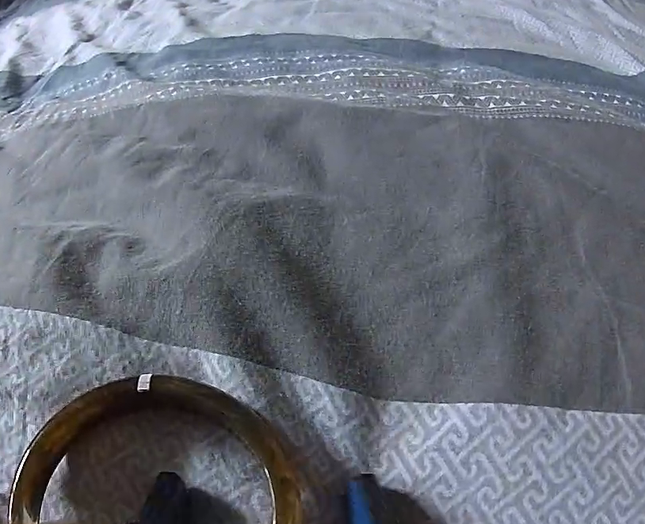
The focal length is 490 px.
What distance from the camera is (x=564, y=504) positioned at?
9.1cm

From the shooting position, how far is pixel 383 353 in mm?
122

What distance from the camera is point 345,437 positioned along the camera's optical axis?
107mm

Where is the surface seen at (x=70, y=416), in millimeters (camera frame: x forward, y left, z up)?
(109, 65, -38)

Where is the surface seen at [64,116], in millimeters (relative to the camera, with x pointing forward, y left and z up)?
(261, 152, 96)

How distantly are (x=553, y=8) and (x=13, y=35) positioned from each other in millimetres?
637

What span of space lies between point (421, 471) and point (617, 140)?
189 mm

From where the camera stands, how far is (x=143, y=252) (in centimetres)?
15.0

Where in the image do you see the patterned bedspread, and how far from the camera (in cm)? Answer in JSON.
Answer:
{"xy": [613, 496], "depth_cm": 9.0}

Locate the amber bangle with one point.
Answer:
(284, 510)

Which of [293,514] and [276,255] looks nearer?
[293,514]

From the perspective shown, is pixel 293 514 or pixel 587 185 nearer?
pixel 293 514

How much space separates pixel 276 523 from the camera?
0.09 m

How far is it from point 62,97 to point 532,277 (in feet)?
0.99

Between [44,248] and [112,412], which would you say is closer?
[112,412]

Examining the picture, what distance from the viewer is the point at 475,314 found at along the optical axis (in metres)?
0.13

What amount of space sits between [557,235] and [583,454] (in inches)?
3.10

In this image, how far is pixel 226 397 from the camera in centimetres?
11.1

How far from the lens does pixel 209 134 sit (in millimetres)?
212
